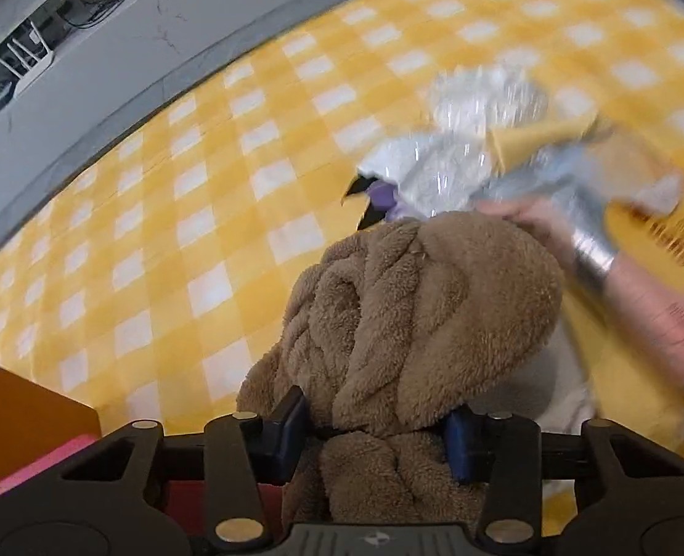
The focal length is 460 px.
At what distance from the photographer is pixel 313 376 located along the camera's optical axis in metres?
0.13

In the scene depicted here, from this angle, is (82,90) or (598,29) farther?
(82,90)

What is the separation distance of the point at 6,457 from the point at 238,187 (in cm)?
22.1

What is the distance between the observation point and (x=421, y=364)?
0.11 m

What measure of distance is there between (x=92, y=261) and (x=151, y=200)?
6.9cm

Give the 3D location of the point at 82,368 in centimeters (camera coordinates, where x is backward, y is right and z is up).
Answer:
(-27.9, -18.0, -6.0)

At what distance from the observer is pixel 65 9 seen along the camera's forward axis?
1250 mm

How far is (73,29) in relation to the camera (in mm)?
1297

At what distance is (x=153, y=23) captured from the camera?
4.129 ft

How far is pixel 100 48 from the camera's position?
1.24m

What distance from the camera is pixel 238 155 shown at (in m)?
0.32

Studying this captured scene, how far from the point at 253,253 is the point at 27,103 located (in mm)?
1559

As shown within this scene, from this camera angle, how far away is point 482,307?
4.48 inches

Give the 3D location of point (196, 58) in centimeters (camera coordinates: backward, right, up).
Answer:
(-139.4, -50.5, 74.4)

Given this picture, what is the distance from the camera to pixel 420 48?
0.31 metres

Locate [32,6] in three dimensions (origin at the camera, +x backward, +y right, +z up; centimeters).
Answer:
(-118.1, -115.0, 99.2)

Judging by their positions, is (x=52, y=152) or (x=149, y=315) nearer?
(x=149, y=315)

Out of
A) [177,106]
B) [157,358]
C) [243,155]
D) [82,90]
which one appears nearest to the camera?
[157,358]

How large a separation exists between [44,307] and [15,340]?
48 millimetres

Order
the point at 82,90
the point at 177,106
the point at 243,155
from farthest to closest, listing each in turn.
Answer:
the point at 82,90 → the point at 177,106 → the point at 243,155

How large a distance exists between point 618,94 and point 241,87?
0.30 m

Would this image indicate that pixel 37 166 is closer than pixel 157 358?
No
